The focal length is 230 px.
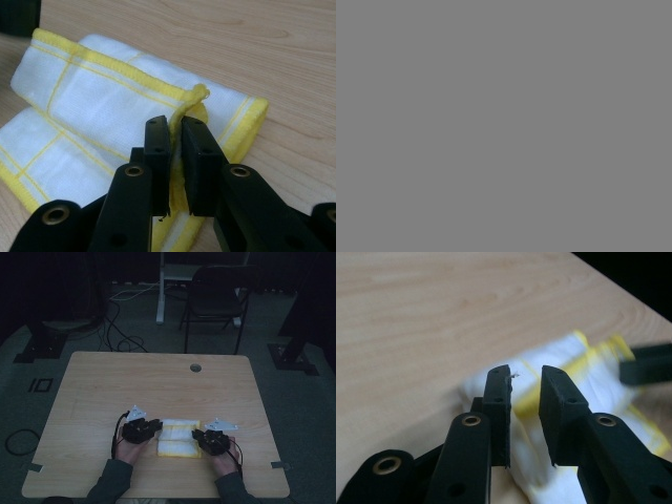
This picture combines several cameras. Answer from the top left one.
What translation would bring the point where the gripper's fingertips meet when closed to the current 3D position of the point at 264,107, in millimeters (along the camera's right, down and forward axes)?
(53, -17, 19)

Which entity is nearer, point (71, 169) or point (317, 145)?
point (71, 169)

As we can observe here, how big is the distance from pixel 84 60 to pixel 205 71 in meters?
0.100

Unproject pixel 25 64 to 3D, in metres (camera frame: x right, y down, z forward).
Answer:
(-0.081, -0.035, 0.124)

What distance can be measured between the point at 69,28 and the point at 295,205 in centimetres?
25.6

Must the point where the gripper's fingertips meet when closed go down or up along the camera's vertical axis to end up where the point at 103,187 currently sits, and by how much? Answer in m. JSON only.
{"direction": "down", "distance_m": 0.021}

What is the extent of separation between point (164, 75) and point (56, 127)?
7.3 centimetres

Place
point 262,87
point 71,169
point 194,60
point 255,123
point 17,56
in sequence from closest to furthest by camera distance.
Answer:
point 71,169 < point 255,123 < point 262,87 < point 194,60 < point 17,56

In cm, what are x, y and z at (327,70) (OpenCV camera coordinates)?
(11.9, -4.1, 17.9)

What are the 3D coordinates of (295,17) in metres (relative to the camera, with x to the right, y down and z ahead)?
(0.117, -0.101, 0.219)

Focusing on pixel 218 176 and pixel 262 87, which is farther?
pixel 262 87

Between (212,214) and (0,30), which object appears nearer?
(212,214)

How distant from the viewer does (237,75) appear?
182 mm

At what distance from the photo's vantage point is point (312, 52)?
0.191 meters

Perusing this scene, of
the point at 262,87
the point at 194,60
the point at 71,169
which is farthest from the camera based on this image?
the point at 194,60

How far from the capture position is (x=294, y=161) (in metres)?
0.140

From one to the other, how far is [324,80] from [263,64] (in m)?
0.043

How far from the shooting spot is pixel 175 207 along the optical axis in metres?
0.092

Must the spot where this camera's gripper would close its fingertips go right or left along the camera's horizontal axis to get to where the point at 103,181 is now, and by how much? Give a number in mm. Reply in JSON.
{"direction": "left", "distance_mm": 29}

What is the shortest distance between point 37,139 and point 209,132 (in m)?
0.114

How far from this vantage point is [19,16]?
0.120 metres

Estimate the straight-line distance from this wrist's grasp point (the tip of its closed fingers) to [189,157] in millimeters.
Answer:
32

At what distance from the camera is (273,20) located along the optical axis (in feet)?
0.717

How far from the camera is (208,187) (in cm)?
7.5

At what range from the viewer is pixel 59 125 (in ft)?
0.410

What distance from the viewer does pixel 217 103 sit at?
133mm

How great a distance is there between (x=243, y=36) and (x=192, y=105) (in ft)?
0.462
